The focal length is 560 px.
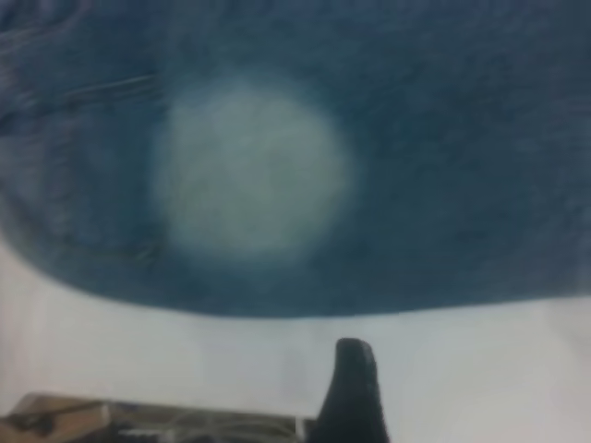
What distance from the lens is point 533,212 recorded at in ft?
0.81

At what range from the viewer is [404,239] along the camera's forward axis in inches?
10.91

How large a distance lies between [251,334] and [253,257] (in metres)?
0.04

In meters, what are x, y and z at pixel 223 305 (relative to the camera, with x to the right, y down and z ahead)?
(-0.041, 0.048, 0.344)

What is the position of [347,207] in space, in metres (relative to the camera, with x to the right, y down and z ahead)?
(0.030, -0.010, 0.295)

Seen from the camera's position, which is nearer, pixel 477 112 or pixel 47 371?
pixel 477 112

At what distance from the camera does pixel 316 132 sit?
0.30m

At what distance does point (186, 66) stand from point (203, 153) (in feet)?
0.18

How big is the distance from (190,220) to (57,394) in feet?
0.67

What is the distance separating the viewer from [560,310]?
0.792 feet

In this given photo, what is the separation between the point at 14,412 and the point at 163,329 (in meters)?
0.21

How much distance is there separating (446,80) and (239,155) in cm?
12.9

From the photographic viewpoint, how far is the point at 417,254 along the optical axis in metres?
0.27

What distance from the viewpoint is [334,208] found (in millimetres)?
300

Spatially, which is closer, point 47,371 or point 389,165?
point 389,165

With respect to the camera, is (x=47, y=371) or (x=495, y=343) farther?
(x=47, y=371)

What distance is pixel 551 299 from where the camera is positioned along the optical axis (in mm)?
243

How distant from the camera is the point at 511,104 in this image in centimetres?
25.1

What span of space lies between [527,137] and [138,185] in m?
0.25

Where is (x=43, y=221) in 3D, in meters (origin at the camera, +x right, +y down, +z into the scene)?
(-0.196, -0.004, 0.449)

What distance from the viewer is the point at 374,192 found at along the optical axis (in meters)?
0.28
